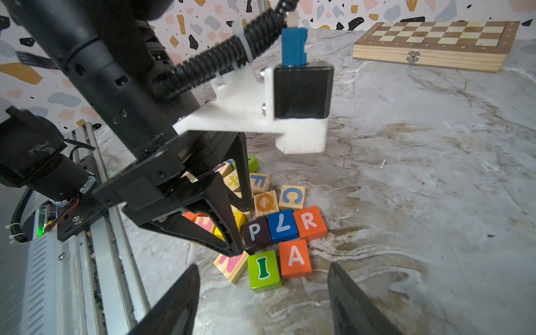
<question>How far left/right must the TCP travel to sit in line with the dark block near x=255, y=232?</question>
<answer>Left 0.011 metres.</answer>
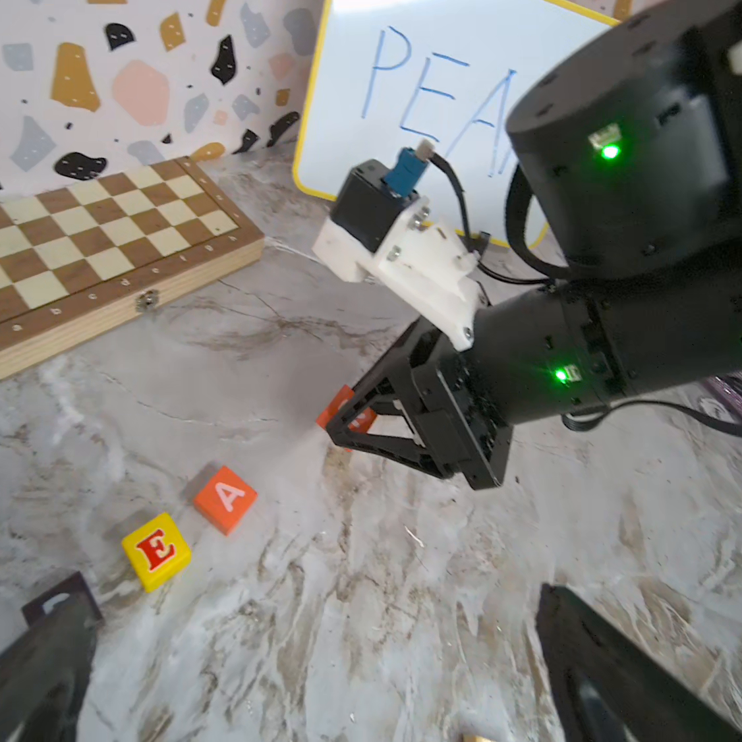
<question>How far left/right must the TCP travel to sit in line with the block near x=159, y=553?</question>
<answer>Left 0.092 metres.</answer>
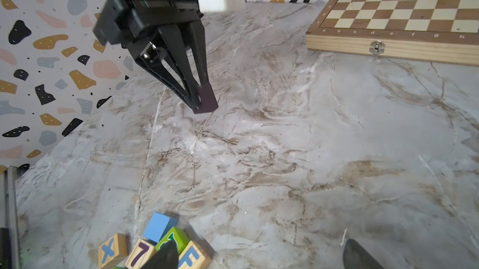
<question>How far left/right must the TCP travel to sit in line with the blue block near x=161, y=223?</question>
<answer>Left 0.128 metres.</answer>
